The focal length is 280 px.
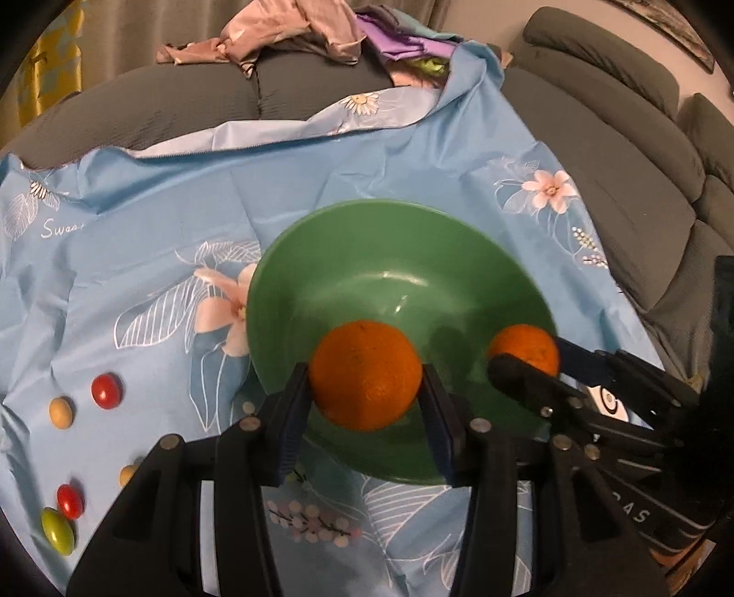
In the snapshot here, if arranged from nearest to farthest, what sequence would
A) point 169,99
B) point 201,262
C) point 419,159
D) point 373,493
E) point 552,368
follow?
point 552,368
point 373,493
point 201,262
point 169,99
point 419,159

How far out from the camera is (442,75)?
0.426 m

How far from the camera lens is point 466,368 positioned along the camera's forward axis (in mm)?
222

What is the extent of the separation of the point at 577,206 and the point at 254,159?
0.581 metres

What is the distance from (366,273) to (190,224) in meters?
0.218

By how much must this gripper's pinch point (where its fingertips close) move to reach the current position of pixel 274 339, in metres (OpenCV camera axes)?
(-0.062, -0.009, 0.049)

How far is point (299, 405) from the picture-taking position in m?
0.091

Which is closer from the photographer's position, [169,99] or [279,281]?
[279,281]

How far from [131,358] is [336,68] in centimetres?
54.2

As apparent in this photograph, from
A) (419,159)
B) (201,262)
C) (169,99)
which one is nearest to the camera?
(201,262)

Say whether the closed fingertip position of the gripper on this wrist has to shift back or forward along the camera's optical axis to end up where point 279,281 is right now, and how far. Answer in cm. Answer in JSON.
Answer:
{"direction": "forward", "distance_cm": 5.0}

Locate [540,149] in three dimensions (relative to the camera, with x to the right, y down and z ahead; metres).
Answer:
(0.377, -0.329, 0.462)

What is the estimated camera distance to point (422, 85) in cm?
46.3

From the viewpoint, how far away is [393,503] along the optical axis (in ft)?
0.498

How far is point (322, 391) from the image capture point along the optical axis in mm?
100

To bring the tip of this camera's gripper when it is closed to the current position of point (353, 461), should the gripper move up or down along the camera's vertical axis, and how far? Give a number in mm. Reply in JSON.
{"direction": "down", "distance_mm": 35}

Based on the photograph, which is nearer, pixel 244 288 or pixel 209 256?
pixel 244 288

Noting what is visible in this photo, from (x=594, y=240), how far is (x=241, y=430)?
56.9 cm

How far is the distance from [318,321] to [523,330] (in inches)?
5.95

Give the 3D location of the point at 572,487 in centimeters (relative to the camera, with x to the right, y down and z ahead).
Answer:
(5.2, 4.8, 4.5)

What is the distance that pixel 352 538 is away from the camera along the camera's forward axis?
0.111 m

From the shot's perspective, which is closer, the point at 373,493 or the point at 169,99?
the point at 373,493

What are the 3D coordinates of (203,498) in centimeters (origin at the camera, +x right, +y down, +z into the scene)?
(-11.0, 13.2, 12.8)

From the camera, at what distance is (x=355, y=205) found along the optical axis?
20.9 cm

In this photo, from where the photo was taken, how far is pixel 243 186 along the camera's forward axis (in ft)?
1.071

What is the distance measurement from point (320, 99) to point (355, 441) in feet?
1.645

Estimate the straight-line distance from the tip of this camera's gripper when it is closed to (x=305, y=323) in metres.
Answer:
0.099
